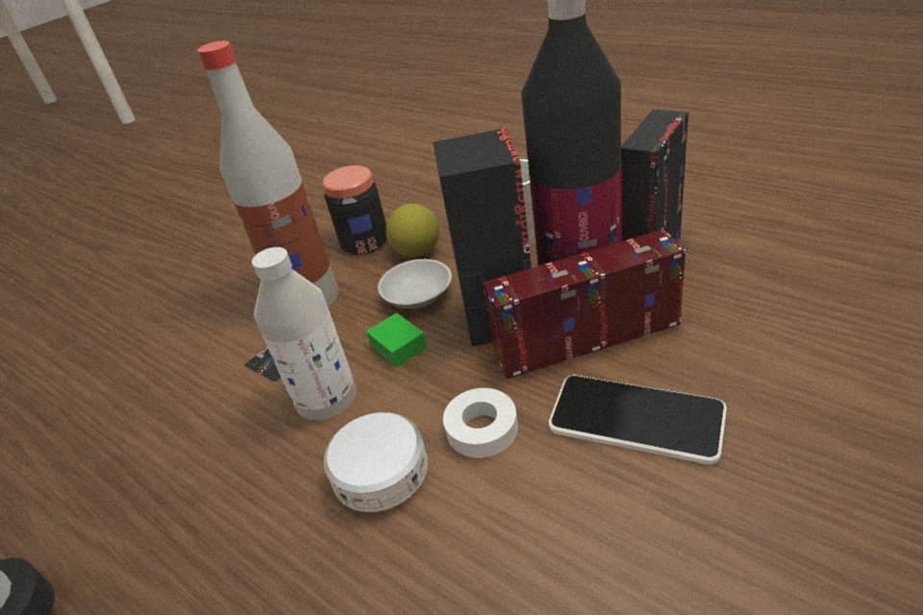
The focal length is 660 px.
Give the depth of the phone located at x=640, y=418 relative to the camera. 22.4 in
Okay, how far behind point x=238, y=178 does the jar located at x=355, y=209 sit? 5.9 in
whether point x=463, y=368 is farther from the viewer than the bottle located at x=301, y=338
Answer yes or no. Yes
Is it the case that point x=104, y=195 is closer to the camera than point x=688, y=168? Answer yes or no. No
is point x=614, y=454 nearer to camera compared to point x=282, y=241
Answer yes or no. Yes
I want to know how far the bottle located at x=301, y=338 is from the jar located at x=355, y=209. 11.0 in
